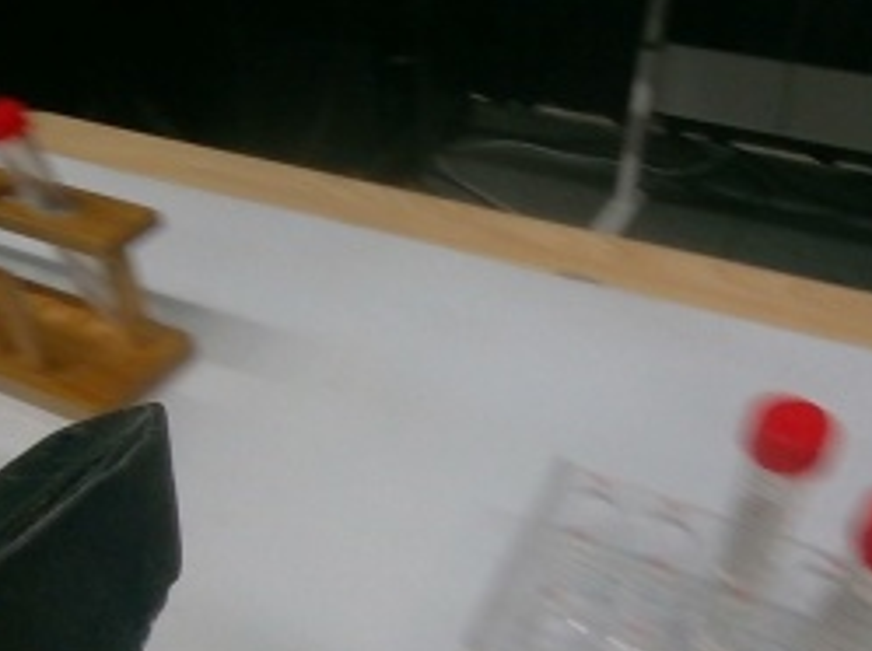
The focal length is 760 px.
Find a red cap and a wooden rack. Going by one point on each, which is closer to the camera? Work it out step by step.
Red cap: pixel (786, 442), depth ≈ 18.6 cm
Wooden rack: pixel (1, 330), depth ≈ 37.6 cm
Depths: 18.6 < 37.6
Closer: red cap
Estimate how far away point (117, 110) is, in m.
1.60
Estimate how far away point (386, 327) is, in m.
0.43
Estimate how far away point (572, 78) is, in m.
2.18
